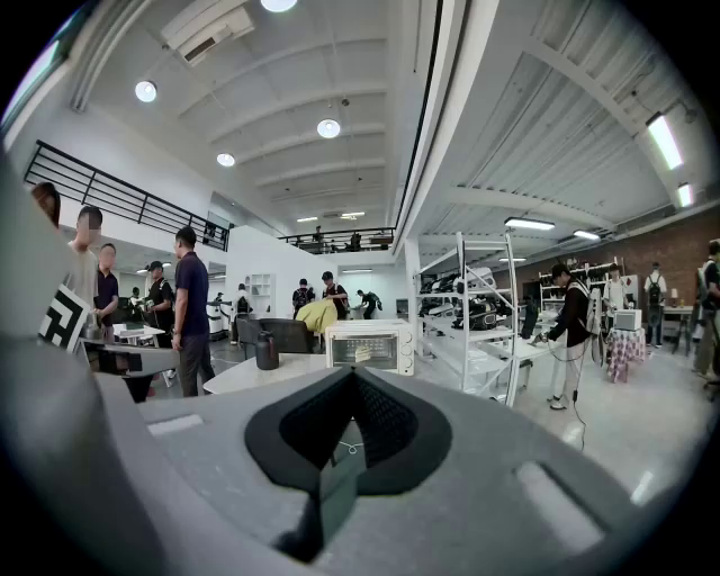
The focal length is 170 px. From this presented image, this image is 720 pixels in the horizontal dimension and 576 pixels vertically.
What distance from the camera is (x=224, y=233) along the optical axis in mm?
5304

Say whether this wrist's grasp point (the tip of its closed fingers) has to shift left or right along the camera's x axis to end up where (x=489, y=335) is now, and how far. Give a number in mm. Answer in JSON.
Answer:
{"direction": "right", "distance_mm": 1259}

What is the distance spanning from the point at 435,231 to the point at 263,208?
731.6 centimetres

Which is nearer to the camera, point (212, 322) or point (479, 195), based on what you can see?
point (479, 195)

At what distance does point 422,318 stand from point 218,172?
7.57m

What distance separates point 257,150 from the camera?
4377 mm

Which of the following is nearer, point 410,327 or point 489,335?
point 410,327

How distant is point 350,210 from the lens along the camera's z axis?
8088 mm

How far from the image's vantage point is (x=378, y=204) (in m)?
7.72

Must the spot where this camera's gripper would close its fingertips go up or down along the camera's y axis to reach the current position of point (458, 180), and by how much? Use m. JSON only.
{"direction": "up", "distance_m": 1.444}

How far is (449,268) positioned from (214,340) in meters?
5.79

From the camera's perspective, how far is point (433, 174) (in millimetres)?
1532

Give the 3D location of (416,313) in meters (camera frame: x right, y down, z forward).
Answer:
(1.197, 0.560, 3.242)

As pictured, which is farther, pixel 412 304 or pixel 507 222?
pixel 412 304

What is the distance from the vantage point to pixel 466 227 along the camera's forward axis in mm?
3357

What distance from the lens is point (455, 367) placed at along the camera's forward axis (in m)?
1.57

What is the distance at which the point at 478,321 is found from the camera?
5.080ft

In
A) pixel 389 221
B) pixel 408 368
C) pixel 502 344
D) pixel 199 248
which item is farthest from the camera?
pixel 389 221

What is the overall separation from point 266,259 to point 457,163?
4976mm

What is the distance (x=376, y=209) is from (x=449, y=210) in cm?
599.9

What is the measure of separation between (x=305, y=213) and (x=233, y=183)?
149.01 inches

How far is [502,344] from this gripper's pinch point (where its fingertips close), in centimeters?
243.3

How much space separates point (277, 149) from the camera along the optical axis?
451.4cm

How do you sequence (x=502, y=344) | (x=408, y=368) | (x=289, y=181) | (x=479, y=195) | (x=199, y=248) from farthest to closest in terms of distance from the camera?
1. (x=289, y=181)
2. (x=199, y=248)
3. (x=479, y=195)
4. (x=502, y=344)
5. (x=408, y=368)

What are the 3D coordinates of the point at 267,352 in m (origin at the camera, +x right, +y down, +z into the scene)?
(-0.492, 0.373, 0.841)

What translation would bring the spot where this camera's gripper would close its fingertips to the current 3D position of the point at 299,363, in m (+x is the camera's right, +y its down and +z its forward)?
(-0.350, 0.446, 0.884)

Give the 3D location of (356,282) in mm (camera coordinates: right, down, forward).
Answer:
(-15, -79, 6200)
